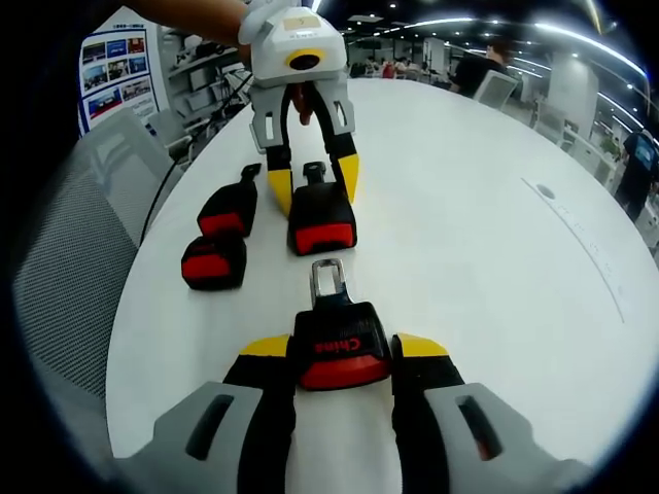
| d_depth(the spot at pixel x=236, y=184, the spot at pixel x=281, y=130) (inches) | 1.5 |
| est. distance the spot at pixel x=253, y=166 to the spot at pixel x=296, y=125 (inches) | 8.7 |
| more distant: the spot at pixel x=296, y=125 or the spot at pixel x=477, y=150 | spot at pixel x=296, y=125 |
| camera-to-spot at pixel x=240, y=218 distance (inches) | 6.9 |
